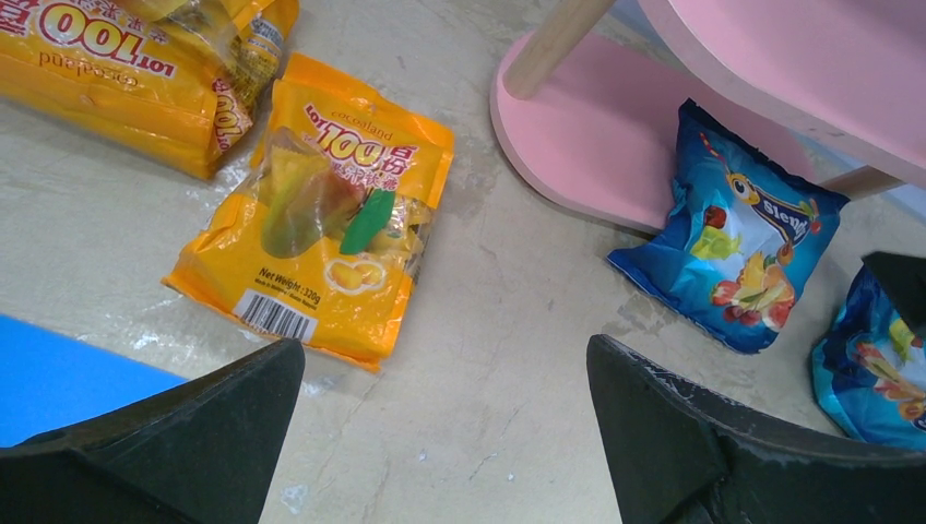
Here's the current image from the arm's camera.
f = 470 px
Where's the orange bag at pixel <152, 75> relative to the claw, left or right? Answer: That's left.
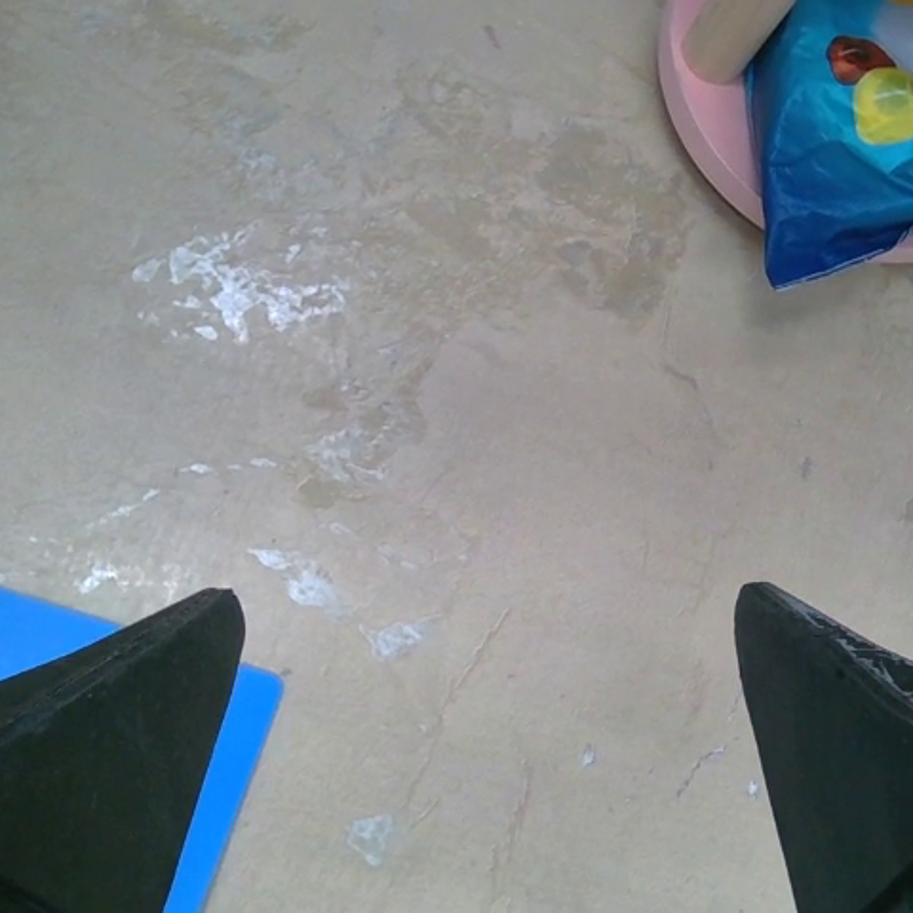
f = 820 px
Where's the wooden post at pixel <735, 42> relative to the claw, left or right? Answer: That's right.
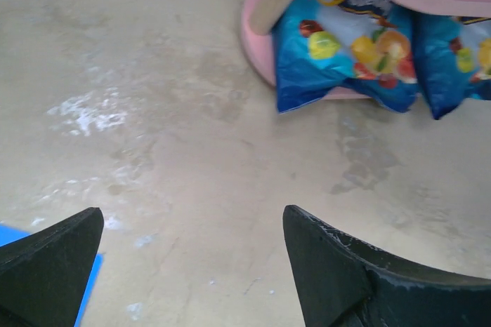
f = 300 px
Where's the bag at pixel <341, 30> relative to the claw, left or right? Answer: That's right.
